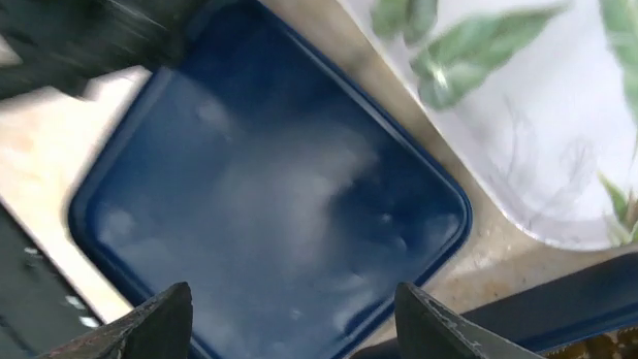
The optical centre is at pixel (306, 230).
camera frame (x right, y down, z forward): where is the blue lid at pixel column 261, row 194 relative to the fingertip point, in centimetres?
-2.1, -4.1, 10.7

